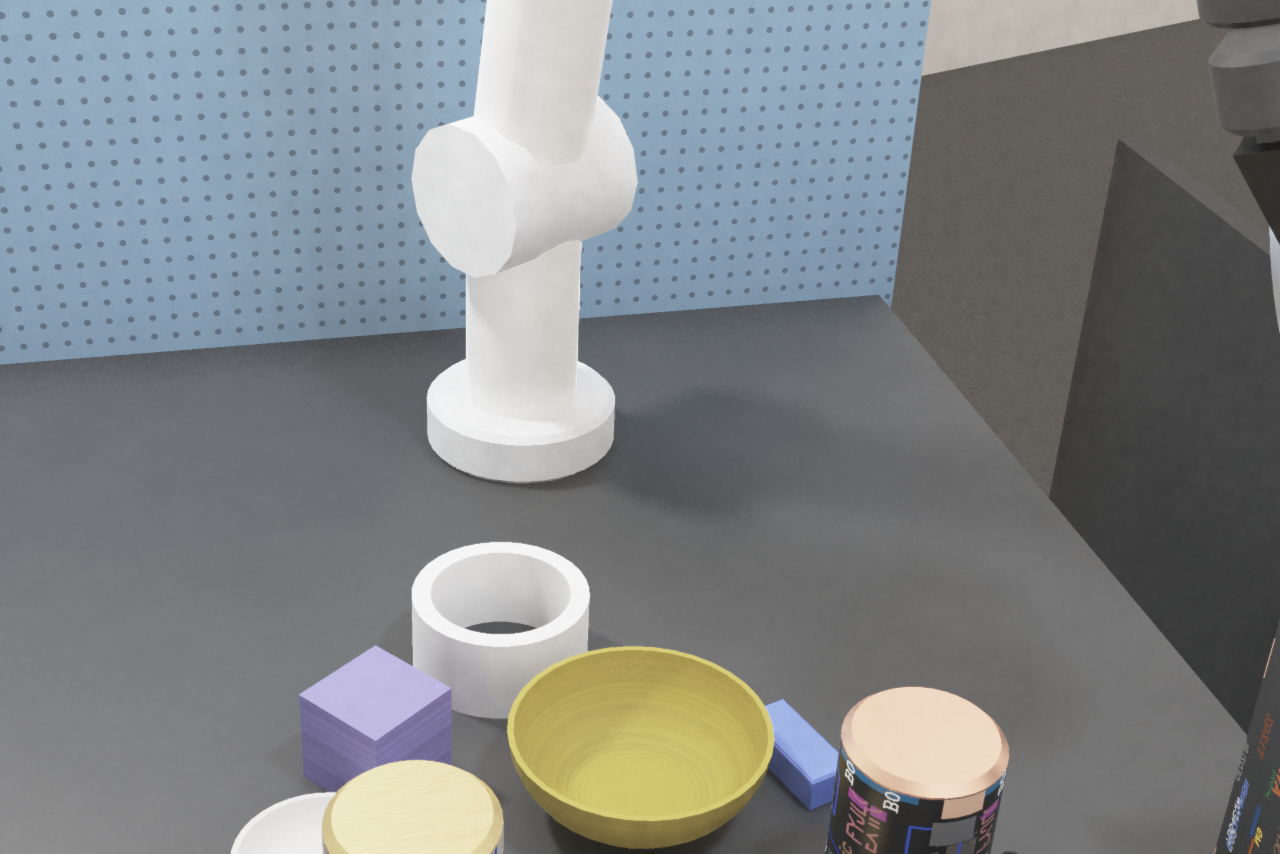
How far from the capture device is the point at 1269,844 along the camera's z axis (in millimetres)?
811

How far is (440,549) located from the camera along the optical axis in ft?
3.602

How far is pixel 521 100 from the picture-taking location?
105.2cm

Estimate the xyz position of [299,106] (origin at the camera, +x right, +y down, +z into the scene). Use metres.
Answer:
(-0.231, -0.218, 1.230)

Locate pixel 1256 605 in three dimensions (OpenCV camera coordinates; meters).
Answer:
(0.447, 0.129, 1.312)

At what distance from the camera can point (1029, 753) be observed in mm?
960

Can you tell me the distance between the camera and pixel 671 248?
53.57 inches

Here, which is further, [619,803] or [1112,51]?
[1112,51]

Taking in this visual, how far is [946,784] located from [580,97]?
1.574ft

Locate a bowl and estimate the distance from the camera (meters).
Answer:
[640, 745], 0.944 meters

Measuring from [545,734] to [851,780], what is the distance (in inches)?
7.63

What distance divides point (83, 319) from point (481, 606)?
42.1cm

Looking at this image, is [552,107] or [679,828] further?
[552,107]

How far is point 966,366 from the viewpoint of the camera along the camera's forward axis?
3189mm

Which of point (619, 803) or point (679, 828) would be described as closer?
point (679, 828)

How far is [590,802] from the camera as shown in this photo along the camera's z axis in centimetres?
90.6

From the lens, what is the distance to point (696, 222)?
1.355m

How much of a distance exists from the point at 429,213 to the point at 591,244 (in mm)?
244
